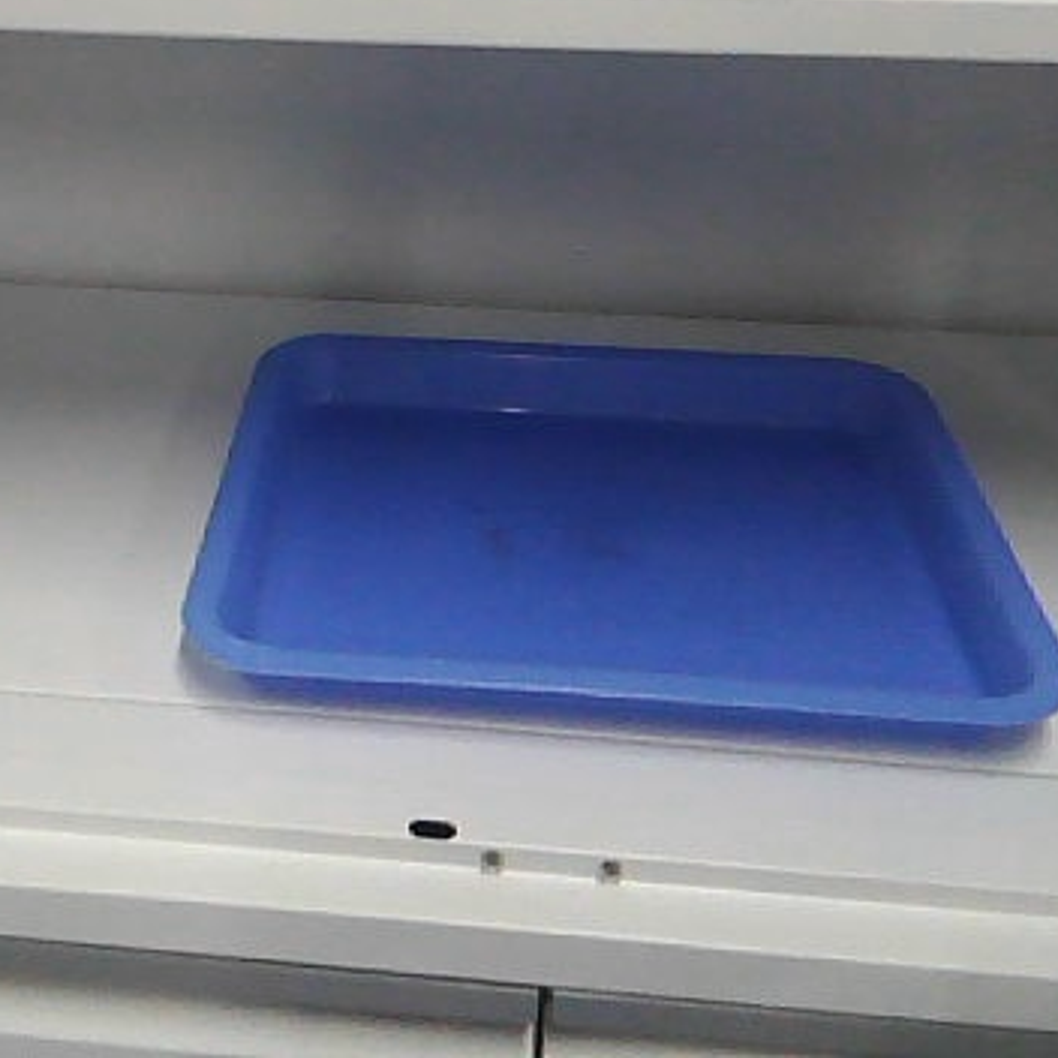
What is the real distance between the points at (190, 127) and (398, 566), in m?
0.35
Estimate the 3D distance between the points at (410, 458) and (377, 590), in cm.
10.4
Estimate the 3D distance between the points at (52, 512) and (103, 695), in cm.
13.2
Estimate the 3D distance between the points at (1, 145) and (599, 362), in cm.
38.8
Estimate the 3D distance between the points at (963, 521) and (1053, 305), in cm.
28.5
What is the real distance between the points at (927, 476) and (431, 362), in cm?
24.9
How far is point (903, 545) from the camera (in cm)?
66.2
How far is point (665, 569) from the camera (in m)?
0.64
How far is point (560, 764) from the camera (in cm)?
53.9
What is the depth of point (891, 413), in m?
0.75
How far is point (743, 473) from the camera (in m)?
0.71
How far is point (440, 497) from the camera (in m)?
0.69
